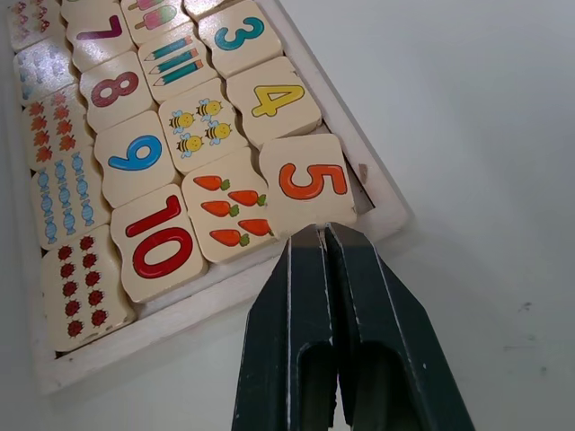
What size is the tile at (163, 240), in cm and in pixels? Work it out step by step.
True size ≈ 2.6 cm
Endpoints: (122, 255), (193, 230)
Size in the image = √((193 − 122)² + (255 − 230)²) = 75 px
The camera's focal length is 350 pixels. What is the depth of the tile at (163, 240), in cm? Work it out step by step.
Depth = focal length × true size ÷ size in the image = 350 × 2.6 ÷ 75 = 12.1 cm
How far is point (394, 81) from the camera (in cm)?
12.7
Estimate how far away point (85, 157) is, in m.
0.135
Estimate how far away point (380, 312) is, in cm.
6.2
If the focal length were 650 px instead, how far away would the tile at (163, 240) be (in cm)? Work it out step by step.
Depth = focal length × true size ÷ size in the image = 650 × 2.6 ÷ 75 = 22.5 cm
